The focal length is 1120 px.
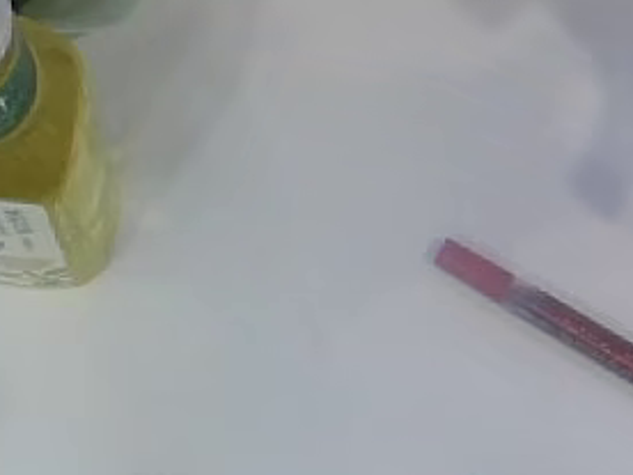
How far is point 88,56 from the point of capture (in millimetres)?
495

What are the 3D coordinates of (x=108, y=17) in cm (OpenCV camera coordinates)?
(-8.2, -8.7, 44.7)

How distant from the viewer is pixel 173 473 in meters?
0.452

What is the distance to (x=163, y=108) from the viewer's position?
19.37 inches

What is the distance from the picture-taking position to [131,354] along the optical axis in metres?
0.463

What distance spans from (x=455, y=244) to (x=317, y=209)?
0.061 metres

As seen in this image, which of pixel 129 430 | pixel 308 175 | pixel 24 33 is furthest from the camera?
pixel 308 175

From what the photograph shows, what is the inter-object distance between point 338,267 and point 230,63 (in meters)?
0.104

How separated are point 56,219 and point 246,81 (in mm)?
157

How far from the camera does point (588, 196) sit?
49.7 centimetres

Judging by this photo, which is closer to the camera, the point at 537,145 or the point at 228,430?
the point at 228,430

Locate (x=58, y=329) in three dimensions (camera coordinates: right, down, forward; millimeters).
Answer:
(-106, 38, 463)

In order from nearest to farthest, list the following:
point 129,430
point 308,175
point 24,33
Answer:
point 24,33 → point 129,430 → point 308,175

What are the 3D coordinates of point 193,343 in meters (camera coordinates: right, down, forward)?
(-0.051, 0.044, 0.466)

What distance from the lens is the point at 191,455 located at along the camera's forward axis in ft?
1.490

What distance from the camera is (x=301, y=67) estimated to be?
502mm

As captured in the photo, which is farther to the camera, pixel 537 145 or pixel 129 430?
pixel 537 145

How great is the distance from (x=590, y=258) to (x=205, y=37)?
0.638ft

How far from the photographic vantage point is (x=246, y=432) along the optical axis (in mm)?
458

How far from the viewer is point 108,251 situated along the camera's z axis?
46.9 cm

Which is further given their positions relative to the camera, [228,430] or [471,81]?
[471,81]

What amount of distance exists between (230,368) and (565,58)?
206mm

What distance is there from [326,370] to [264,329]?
31 millimetres
